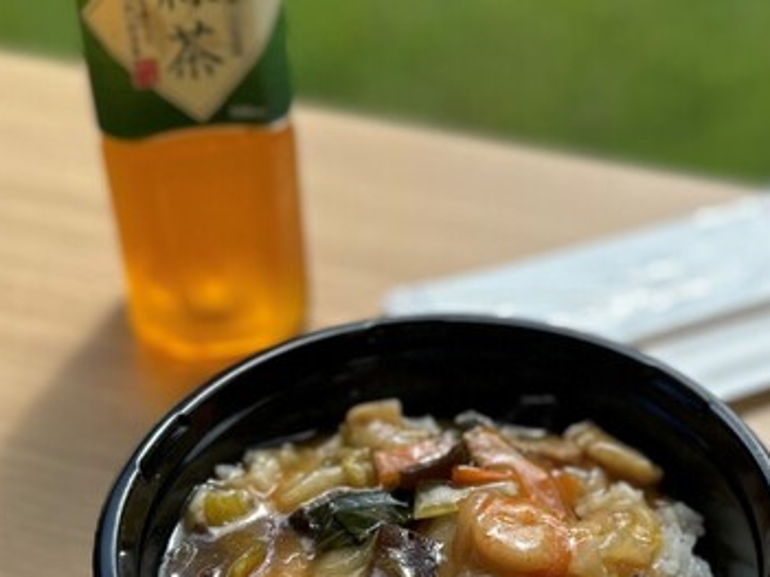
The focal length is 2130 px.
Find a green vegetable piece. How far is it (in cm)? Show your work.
Pixel: (347, 516)
Edges: (290, 523), (406, 507)
Span in pixels = sqrt((406 - 290)**2 + (523 - 507)**2) = 117 px
Physical span ~ 3.0 cm
Distance = focal length * physical span / span in pixels = 2130 * 3.0 / 117 = 54.6 cm
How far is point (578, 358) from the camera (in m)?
0.579
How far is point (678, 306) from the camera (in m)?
0.687
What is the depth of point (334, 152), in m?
0.786
